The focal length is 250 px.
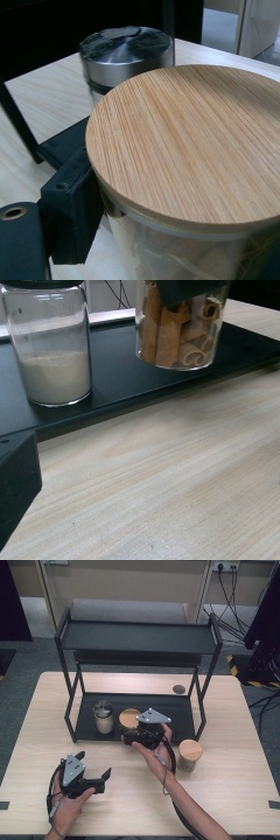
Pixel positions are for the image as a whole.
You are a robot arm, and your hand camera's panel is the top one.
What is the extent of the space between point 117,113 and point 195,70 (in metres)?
0.037

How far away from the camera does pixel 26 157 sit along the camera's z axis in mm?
263

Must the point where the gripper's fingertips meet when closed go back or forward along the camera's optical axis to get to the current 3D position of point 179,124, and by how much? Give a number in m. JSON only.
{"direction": "back", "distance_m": 0.037}

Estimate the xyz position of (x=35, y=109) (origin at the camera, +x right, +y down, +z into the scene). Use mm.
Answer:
(-126, -38, 327)

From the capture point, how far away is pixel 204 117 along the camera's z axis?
75mm

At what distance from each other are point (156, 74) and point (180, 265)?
0.214 feet

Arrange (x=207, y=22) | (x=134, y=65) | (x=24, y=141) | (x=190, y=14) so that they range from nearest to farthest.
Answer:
(x=134, y=65) → (x=24, y=141) → (x=190, y=14) → (x=207, y=22)

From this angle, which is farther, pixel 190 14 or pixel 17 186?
pixel 190 14

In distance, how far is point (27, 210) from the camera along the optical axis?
0.068m

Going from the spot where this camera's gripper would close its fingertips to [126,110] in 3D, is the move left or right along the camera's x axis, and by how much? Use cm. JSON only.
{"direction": "left", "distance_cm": 2.6}

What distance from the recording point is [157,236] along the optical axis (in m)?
0.060

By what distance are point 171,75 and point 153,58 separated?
4.3 cm

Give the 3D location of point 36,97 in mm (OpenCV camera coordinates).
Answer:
(-133, -56, 348)

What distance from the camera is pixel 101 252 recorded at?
0.596ft

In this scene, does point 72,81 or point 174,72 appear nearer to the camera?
point 174,72

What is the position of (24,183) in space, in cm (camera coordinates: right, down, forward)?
(-10.1, 3.9, 23.8)

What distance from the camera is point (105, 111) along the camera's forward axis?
3.19 inches

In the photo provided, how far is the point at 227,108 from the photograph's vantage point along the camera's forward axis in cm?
7.7

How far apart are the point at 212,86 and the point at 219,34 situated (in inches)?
87.74

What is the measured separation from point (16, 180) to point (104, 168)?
0.678 feet

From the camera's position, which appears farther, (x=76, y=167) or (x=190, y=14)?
(x=190, y=14)

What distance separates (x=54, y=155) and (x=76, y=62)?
0.764 ft

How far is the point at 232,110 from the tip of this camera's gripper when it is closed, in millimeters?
38

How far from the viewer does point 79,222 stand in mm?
73

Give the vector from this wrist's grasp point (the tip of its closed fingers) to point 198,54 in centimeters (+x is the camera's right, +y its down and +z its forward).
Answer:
(7.5, -14.7, 29.7)

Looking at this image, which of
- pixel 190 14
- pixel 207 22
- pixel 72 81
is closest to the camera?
pixel 72 81

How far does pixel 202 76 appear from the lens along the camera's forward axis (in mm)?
93
